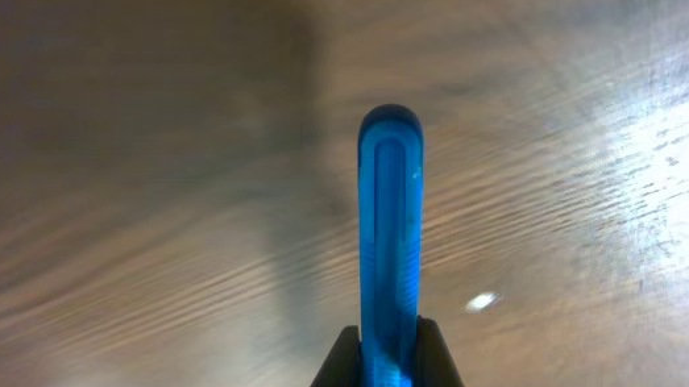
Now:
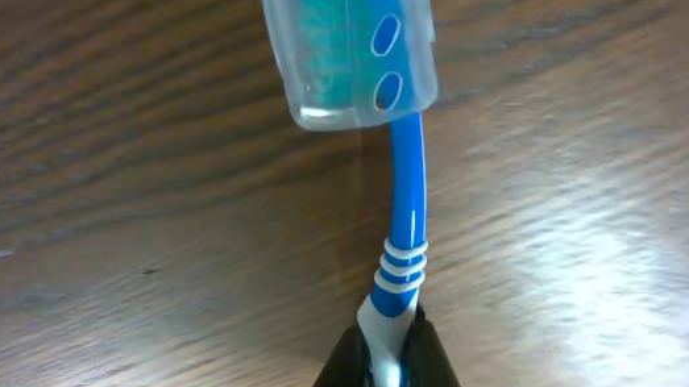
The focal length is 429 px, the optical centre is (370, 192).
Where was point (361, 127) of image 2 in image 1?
moved
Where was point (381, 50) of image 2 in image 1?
moved
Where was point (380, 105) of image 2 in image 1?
moved
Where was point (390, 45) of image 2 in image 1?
moved
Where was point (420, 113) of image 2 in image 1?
moved
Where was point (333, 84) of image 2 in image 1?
moved
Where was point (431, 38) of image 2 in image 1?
moved
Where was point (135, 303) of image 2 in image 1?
out of view
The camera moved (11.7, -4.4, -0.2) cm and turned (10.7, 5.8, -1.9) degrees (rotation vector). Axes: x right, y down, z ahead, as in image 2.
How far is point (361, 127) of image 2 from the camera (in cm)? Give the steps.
In image 1: it moved, so can't triangulate
Depth by eye: about 7.8 cm
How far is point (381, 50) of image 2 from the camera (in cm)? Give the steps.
In image 1: it moved, so can't triangulate
Depth by eye: about 7.3 cm
